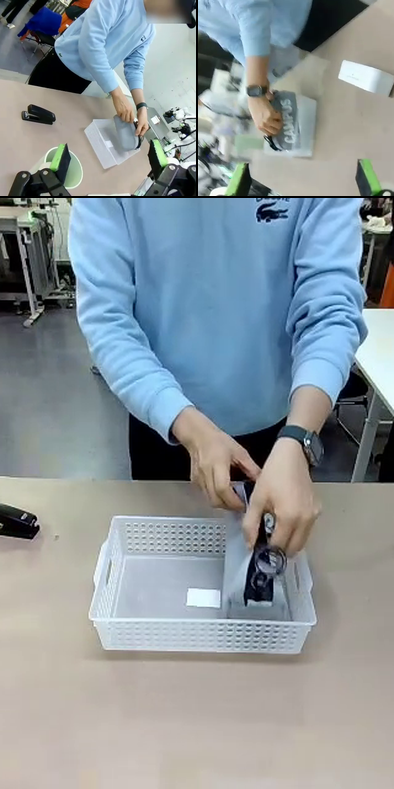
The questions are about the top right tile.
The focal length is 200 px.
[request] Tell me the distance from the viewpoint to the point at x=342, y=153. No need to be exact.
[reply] ~0.51 m
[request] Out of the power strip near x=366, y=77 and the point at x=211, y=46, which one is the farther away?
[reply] the point at x=211, y=46
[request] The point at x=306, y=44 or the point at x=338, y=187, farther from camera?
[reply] the point at x=306, y=44
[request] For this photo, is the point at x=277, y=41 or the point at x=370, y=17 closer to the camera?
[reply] the point at x=370, y=17
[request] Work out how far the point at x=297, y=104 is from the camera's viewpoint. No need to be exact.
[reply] ~0.65 m
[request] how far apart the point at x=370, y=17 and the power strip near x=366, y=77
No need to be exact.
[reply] ~0.24 m
